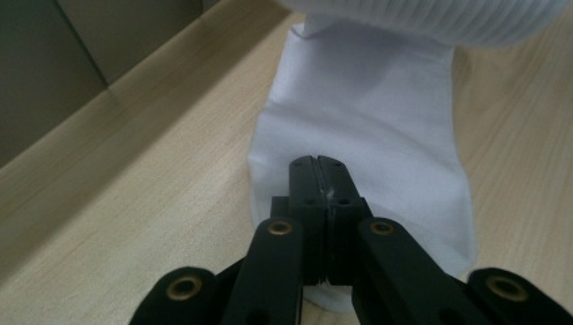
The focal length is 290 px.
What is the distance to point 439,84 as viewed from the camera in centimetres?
14.2

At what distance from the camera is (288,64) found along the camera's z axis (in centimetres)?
13.3

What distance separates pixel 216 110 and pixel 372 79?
0.072 meters

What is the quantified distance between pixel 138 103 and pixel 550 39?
0.781ft

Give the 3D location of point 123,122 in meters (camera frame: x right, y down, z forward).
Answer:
(-0.066, -0.016, 0.118)

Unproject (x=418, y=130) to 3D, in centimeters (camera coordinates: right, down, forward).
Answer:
(5.6, -1.4, 12.4)

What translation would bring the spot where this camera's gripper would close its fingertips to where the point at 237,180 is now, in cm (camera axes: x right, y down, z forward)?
(-2.9, 0.0, 0.1)

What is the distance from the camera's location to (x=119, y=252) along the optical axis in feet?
0.324

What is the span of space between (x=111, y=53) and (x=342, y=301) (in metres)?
0.121

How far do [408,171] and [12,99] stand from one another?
134 millimetres

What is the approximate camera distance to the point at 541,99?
0.517ft

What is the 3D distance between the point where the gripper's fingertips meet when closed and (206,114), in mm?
53

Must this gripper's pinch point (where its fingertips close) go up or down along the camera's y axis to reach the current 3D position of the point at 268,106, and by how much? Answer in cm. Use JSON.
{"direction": "up", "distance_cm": 3.1}

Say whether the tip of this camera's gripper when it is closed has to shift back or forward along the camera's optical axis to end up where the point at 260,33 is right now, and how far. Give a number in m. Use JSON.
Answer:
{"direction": "forward", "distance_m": 0.035}

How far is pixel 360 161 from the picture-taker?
108 millimetres

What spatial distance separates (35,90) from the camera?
0.312 feet

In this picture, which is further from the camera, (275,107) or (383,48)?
(383,48)

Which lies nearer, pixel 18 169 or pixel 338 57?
pixel 18 169

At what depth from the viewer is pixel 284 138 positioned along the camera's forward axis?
0.354 ft

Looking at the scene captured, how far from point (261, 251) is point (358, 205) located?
29 mm

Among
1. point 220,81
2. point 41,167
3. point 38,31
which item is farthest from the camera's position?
point 220,81

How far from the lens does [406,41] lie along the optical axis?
15.2cm

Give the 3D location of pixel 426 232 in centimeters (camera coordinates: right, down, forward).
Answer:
(4.8, 2.4, 10.1)

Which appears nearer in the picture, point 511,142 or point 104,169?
point 104,169

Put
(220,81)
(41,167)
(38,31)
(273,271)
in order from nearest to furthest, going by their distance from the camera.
1. (273,271)
2. (38,31)
3. (41,167)
4. (220,81)

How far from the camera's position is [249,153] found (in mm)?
113
